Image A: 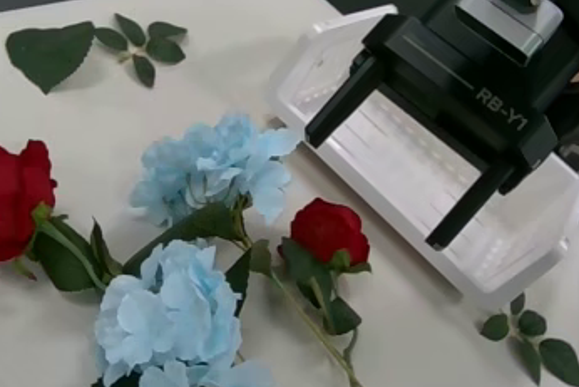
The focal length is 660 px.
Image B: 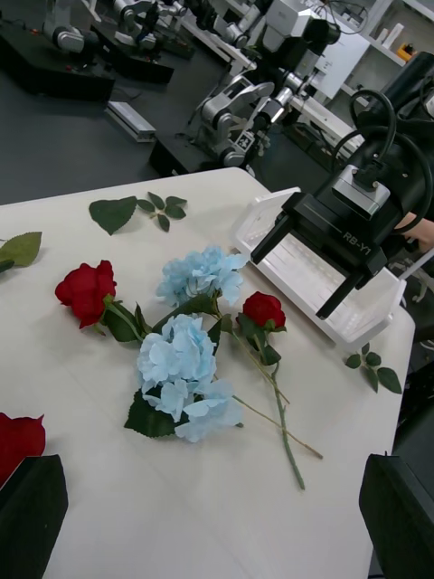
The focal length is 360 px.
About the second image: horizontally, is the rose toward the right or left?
left

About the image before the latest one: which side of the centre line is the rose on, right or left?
left

